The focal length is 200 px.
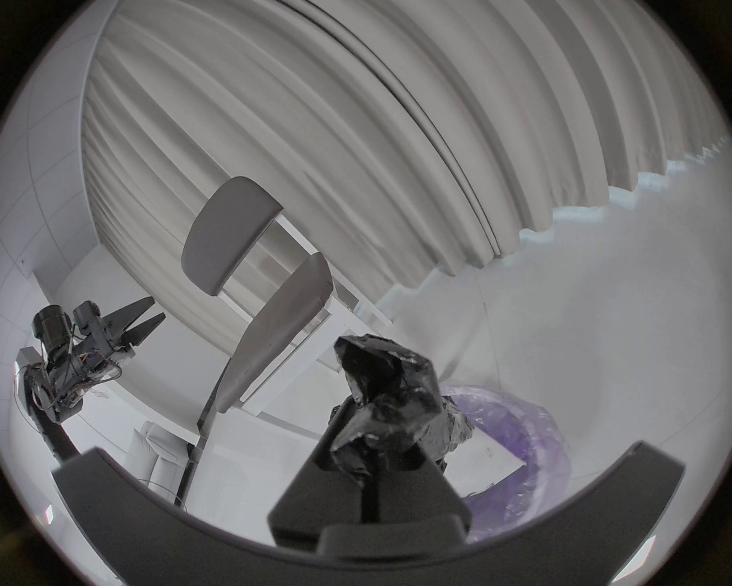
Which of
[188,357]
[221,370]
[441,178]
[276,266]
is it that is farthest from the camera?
[221,370]

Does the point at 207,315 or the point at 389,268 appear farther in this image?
the point at 207,315

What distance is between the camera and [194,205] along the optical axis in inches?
29.89

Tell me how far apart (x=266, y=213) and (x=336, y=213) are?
309mm

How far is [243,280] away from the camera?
3.537 ft

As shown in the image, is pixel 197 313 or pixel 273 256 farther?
pixel 197 313

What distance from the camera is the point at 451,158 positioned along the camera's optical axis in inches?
17.56

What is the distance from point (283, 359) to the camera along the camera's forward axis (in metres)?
0.341

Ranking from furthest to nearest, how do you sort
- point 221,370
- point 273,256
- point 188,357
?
point 221,370 > point 188,357 > point 273,256

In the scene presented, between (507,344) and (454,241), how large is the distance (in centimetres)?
39.9

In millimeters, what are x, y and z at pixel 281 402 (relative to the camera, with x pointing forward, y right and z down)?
(999, -483, 624)

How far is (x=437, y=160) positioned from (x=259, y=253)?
88.5 cm

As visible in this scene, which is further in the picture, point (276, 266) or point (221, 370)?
point (221, 370)

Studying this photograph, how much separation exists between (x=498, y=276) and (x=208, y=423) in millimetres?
3212

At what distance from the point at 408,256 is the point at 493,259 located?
33.1 cm

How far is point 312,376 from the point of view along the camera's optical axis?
97.0 cm

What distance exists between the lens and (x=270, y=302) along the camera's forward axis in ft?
1.794

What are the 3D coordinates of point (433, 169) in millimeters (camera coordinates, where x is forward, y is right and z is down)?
(468, 186, -337)

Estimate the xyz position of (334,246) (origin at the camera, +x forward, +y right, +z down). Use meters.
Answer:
(0.828, -0.129, -0.202)

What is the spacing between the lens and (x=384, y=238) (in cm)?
72.0

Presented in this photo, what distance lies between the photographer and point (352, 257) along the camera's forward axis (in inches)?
34.24

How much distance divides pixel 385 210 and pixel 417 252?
0.221m

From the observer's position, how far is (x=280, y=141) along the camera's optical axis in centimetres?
50.3
